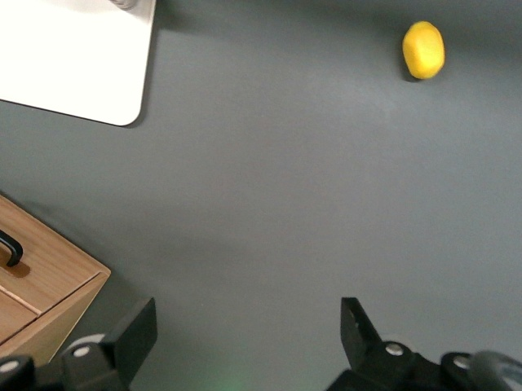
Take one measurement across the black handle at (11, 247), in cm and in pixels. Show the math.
Physical size: about 4.3 cm
Endpoints: (8, 235), (17, 264)
Size in the image = sqrt((17 - 8)^2 + (264 - 235)^2) = 30 px
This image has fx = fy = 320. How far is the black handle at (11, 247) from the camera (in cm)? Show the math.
Depth = focal length * physical size / size in the image = 320 * 4.3 / 30 = 45.9 cm
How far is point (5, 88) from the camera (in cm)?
52.3
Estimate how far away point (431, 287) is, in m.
0.585
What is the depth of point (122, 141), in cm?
54.2
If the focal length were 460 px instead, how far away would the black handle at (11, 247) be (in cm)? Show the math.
Depth = focal length * physical size / size in the image = 460 * 4.3 / 30 = 65.9 cm
